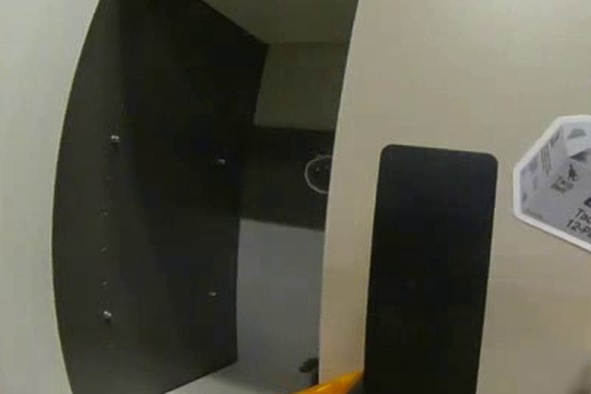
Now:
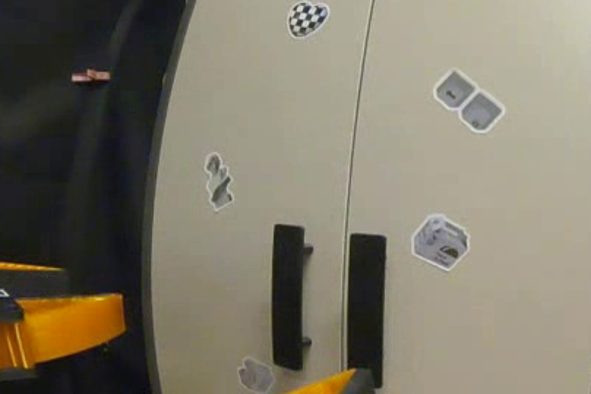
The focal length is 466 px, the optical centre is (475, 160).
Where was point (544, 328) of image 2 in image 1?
out of view
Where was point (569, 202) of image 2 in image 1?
out of view
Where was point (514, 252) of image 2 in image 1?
out of view
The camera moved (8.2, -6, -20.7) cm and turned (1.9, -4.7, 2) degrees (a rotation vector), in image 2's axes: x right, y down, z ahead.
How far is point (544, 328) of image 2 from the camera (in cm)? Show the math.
Match in image 1: out of view, so can't triangulate
Depth by eye ≈ 34.3 cm
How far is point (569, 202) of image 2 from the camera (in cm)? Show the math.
Match in image 1: out of view, so can't triangulate
Depth by eye ≈ 35.7 cm
